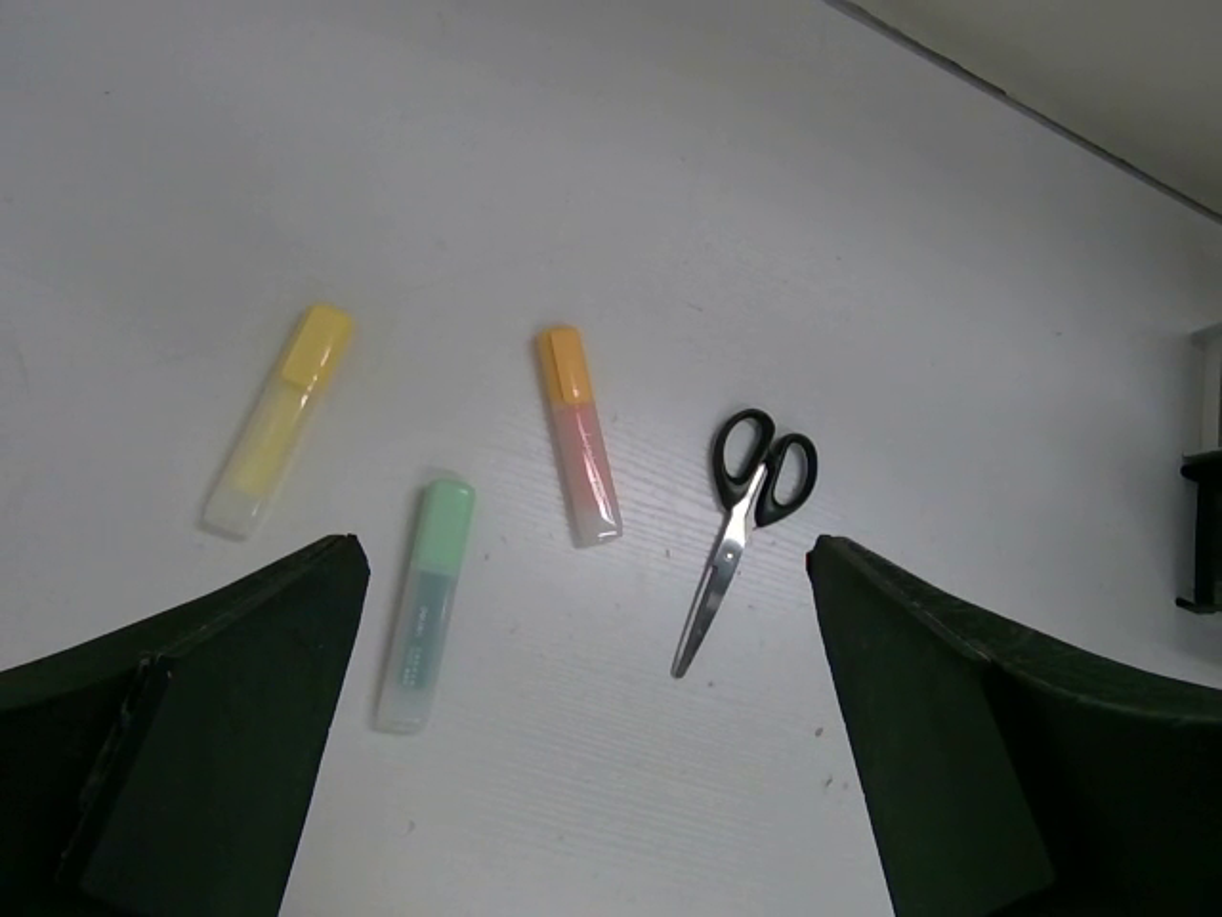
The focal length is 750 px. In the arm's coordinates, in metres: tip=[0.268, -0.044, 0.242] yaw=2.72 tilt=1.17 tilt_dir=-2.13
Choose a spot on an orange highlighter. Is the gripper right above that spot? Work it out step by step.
Orange highlighter: pixel (562, 354)
Where the gripper would land: (457, 619)
Offset right in the picture ≈ 0.047 m
Offset up in the picture ≈ 0.138 m
Picture right, in the arm's axes = (cos(yaw), sin(yaw)) = (cos(2.72), sin(2.72)) = (-0.912, 0.409)
Picture up, in the arm's axes = (-sin(yaw), cos(yaw)) = (-0.409, -0.912)
Move = offset right * picture right + offset up * picture up = 0.047 * (-0.912, 0.409) + 0.138 * (-0.409, -0.912) = (-0.099, -0.107) m
New position = tip + move = (0.268, -0.044) + (-0.099, -0.107) = (0.169, -0.151) m
Length of the move = sqrt((-0.099)^2 + (-0.107)^2) = 0.146 m
Lined up (within 0.02 m)? 0.146 >= 0.02, so no
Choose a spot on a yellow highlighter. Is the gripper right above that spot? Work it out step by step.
Yellow highlighter: pixel (308, 363)
Where the gripper would land: (457, 619)
Offset right in the picture ≈ -0.078 m
Offset up in the picture ≈ 0.117 m
Picture right, in the arm's axes = (cos(yaw), sin(yaw)) = (cos(2.72), sin(2.72)) = (-0.912, 0.409)
Picture up, in the arm's axes = (-sin(yaw), cos(yaw)) = (-0.409, -0.912)
Move = offset right * picture right + offset up * picture up = -0.078 * (-0.912, 0.409) + 0.117 * (-0.409, -0.912) = (0.023, -0.139) m
New position = tip + move = (0.268, -0.044) + (0.023, -0.139) = (0.291, -0.183) m
Length of the move = sqrt(0.023^2 + (-0.139)^2) = 0.141 m
Lined up (within 0.02 m)? 0.141 >= 0.02, so no
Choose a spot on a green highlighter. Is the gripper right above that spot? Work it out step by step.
Green highlighter: pixel (413, 660)
Where the gripper would land: (457, 619)
Offset right in the picture ≈ -0.020 m
Offset up in the picture ≈ -0.019 m
Picture right, in the arm's axes = (cos(yaw), sin(yaw)) = (cos(2.72), sin(2.72)) = (-0.912, 0.409)
Picture up, in the arm's axes = (-sin(yaw), cos(yaw)) = (-0.409, -0.912)
Move = offset right * picture right + offset up * picture up = -0.020 * (-0.912, 0.409) + (-0.019) * (-0.409, -0.912) = (0.026, 0.009) m
New position = tip + move = (0.268, -0.044) + (0.026, 0.009) = (0.294, -0.035) m
Length of the move = sqrt(0.026^2 + 0.009^2) = 0.028 m
Lined up (within 0.02 m)? 0.028 >= 0.02, so no
